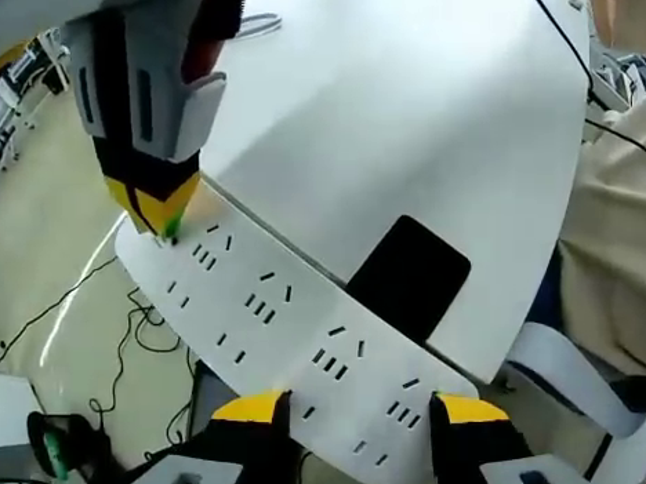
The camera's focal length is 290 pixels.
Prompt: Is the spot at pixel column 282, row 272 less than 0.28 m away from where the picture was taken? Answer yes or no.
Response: yes

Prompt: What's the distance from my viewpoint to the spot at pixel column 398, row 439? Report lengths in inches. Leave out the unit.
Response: 4

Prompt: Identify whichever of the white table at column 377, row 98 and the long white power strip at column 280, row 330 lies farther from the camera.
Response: white table

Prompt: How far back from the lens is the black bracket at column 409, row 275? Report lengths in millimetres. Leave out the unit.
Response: 147

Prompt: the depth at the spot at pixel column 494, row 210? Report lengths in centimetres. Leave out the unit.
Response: 16

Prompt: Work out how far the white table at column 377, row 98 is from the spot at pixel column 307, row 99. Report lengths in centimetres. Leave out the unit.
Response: 5

